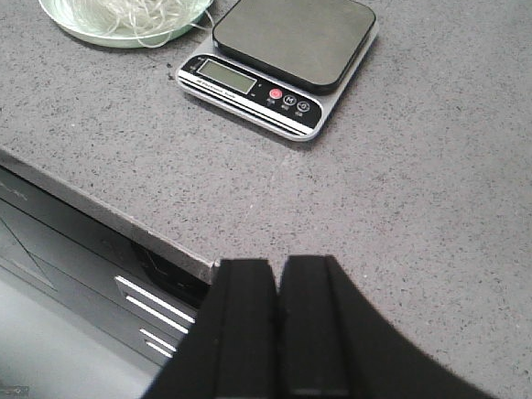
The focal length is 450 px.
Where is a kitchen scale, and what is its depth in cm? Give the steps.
Position in the image: (279, 59)
Edge pixels: (223, 17), (344, 88)
Size in the image = √((344 − 223)² + (88 − 17)²) = 140 px
Physical size ≈ 14.3 cm
Depth = focal length × physical size / size in the image = 450 × 14.3 / 140 = 46.0 cm
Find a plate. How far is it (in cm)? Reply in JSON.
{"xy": [57, 9], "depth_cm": 47.3}
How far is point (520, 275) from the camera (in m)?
0.37
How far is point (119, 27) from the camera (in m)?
0.46
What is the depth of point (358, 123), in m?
0.45
